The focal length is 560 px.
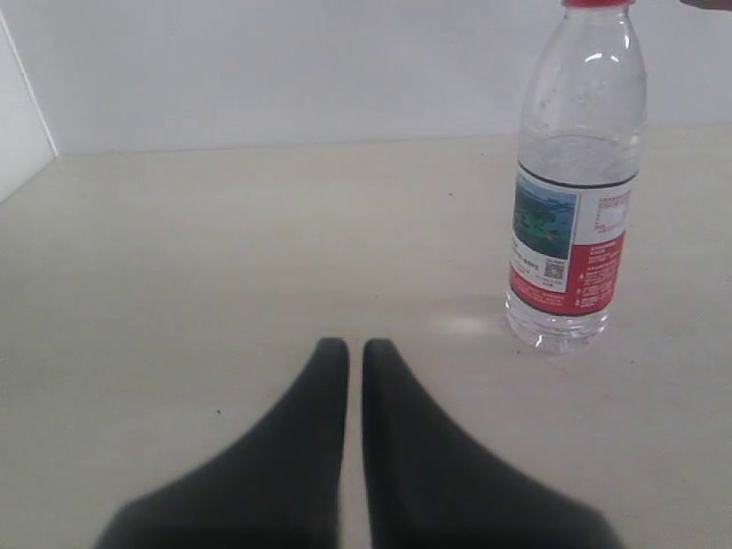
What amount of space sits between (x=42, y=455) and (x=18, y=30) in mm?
536

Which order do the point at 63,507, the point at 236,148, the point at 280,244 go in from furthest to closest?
1. the point at 236,148
2. the point at 280,244
3. the point at 63,507

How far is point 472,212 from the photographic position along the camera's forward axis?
53.5cm

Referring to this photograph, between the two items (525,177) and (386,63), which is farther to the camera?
(386,63)

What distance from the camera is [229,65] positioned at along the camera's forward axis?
660 mm

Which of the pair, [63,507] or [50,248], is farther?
[50,248]

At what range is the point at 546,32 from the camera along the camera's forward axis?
24.04 inches

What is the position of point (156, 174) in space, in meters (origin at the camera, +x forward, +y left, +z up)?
(0.691, 0.254, 0.091)

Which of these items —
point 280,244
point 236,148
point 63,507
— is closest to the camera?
point 63,507

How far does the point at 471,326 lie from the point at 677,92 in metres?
0.427

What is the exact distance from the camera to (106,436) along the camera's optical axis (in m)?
0.357

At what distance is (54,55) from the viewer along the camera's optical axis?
0.677m

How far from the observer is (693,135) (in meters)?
0.622

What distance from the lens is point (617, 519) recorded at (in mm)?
279

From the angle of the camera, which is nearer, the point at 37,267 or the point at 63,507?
the point at 63,507

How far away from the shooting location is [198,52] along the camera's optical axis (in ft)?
2.144

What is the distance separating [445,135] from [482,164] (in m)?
0.089

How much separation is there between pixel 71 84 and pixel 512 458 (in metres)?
0.665

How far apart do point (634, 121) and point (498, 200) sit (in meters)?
0.261

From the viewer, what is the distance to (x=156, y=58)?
26.12 inches

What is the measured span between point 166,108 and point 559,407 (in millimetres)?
578

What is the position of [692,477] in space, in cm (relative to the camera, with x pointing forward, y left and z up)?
(29.3, -16.9, -11.8)

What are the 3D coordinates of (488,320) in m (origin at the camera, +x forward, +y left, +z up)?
(0.407, -0.090, -0.052)
